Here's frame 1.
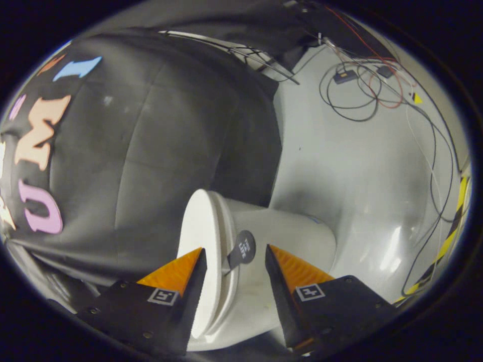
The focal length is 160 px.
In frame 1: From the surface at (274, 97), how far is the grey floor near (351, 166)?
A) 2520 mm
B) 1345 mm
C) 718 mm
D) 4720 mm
C

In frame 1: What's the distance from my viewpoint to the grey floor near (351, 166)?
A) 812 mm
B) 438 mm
B

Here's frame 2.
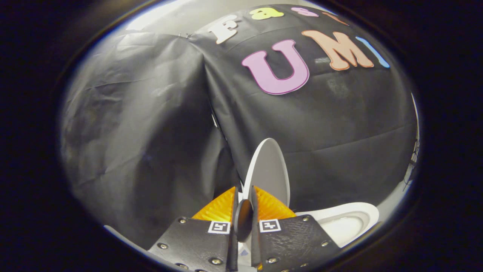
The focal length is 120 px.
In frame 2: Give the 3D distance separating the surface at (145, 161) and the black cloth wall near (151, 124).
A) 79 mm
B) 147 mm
B

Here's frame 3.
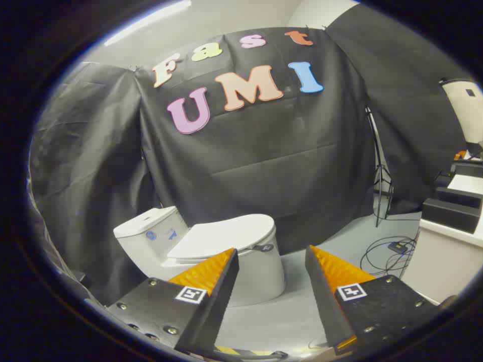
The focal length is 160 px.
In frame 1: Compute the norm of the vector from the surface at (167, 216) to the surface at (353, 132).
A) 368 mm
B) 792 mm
B

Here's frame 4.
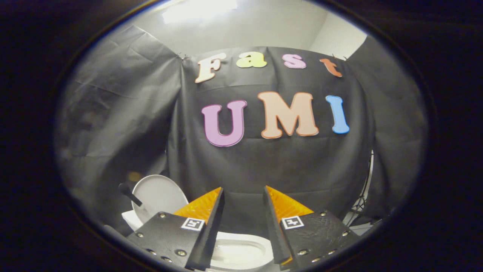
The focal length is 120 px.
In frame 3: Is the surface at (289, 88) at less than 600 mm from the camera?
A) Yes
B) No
B

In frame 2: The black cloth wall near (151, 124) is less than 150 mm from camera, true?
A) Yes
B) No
B

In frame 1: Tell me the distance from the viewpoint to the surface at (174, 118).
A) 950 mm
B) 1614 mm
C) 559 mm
C

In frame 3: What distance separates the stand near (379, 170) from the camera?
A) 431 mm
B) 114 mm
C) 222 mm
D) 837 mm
D

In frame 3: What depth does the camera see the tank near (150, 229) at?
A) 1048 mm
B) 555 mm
B

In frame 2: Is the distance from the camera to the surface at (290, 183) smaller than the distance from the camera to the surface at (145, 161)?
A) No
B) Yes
A

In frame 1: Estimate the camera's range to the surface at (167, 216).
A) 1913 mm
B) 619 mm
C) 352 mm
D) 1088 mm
B

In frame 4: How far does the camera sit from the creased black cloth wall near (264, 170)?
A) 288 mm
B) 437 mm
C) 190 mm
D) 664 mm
D

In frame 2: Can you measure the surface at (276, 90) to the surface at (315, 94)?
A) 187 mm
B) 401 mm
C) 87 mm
A

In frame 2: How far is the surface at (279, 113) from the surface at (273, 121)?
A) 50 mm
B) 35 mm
A

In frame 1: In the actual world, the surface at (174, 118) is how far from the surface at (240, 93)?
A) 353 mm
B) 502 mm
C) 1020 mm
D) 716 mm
A

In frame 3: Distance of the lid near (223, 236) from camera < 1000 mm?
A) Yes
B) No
A

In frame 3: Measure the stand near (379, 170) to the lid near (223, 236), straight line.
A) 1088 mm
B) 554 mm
A

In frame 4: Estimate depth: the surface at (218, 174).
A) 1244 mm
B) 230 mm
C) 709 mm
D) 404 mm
C

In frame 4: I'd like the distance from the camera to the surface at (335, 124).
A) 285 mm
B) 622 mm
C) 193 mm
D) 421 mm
B

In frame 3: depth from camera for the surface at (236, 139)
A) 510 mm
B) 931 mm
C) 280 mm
B

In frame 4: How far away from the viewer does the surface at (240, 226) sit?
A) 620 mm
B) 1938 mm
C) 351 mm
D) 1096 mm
A

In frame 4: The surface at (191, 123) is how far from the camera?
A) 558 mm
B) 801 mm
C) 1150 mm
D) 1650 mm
B

